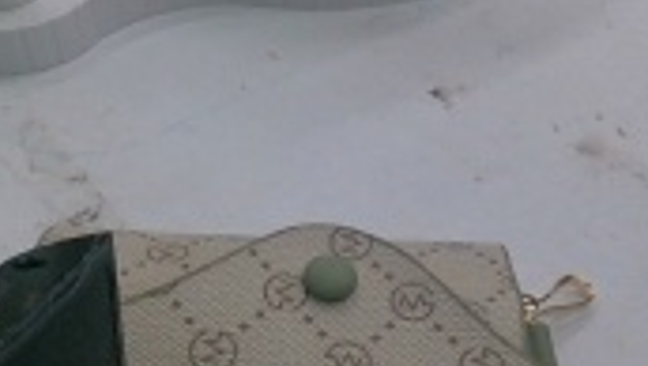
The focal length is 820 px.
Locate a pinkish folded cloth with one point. No pinkish folded cloth in view.
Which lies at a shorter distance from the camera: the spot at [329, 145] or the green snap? The green snap.
